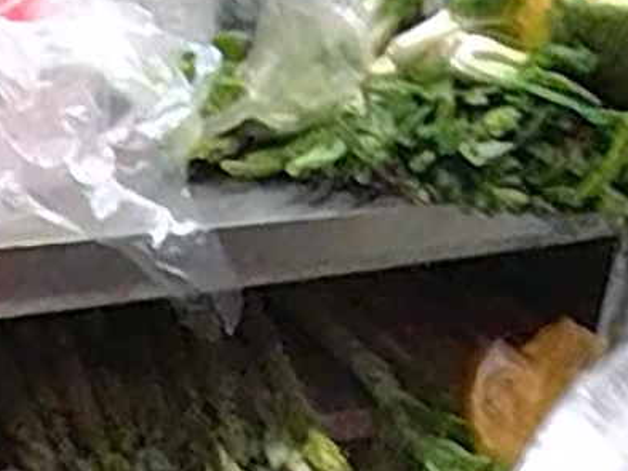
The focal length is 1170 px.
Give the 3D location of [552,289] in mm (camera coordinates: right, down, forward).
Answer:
(282, 64, 1412)

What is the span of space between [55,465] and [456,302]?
543mm

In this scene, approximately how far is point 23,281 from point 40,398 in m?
0.211

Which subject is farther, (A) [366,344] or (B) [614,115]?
(A) [366,344]

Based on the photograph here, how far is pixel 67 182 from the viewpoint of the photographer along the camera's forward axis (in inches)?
39.13

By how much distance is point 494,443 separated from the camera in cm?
132.8

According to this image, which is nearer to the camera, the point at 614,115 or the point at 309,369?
the point at 614,115

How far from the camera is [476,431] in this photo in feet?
4.414

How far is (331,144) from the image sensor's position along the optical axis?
120.6cm

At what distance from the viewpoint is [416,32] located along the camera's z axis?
127.7 cm

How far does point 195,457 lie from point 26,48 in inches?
18.50

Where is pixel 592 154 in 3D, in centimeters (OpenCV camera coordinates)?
(27.6, -8.1, 118.3)

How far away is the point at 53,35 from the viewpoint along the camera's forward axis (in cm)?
104.3

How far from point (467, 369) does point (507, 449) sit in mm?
110

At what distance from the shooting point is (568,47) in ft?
3.823

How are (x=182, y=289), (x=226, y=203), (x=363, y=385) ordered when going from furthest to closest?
(x=363, y=385) → (x=226, y=203) → (x=182, y=289)

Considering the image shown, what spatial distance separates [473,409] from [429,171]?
0.305m

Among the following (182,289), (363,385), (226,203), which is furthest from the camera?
(363,385)

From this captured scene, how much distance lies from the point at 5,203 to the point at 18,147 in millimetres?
50

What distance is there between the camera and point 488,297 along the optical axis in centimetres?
147.4

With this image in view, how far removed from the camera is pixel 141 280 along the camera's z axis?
1.081 m

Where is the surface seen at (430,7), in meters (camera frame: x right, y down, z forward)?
(0.128, -0.251, 1.293)

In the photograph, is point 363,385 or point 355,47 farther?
point 363,385
